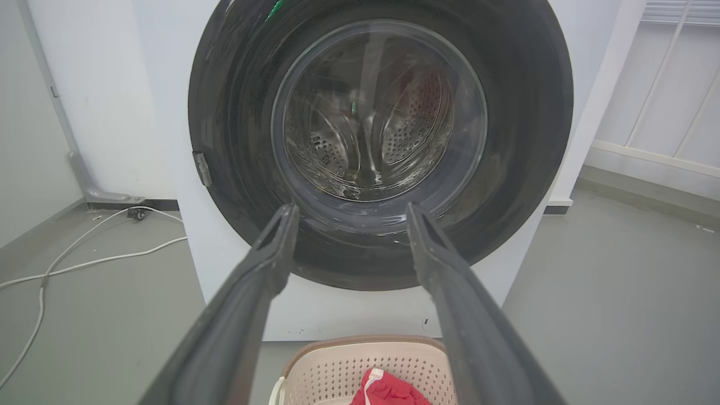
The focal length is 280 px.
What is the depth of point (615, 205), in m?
1.283
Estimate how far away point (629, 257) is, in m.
0.939
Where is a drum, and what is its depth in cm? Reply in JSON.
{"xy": [405, 129], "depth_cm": 45.0}
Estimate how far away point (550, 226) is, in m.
1.101
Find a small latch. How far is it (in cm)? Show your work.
Position in the image: (203, 169)
Endpoints: (197, 153), (209, 187)
Size in the image = √((209 - 197)² + (187 - 153)²) = 36 px
Actual size ≈ 4.7 cm
Depth = focal length · actual size / size in the image = 280 · 4.7 / 36 = 36.6 cm
